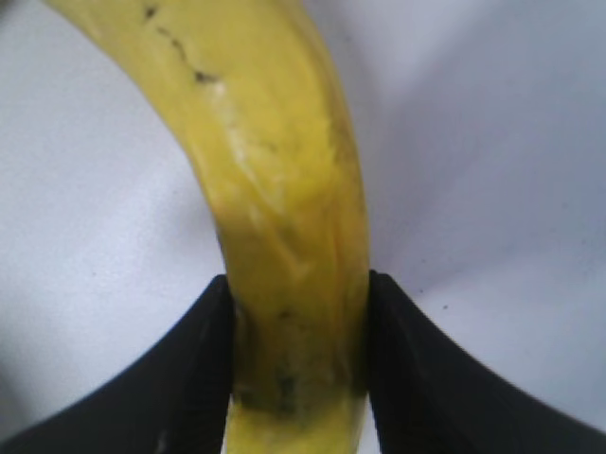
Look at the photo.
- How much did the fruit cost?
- I can't tell its price from the photo.
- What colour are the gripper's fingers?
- Black or very dark
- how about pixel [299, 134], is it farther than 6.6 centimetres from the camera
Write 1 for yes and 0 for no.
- 1
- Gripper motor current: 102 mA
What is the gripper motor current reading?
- The gripper motor current is 102 mA.
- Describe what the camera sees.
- A yellow banana with a few dark marks runs from the upper left to the bottom of the view, over a pale surface. Two dark gripper fingers reach in from the bottom, one on each side of it. Soft shadows fall across the surface on the right.
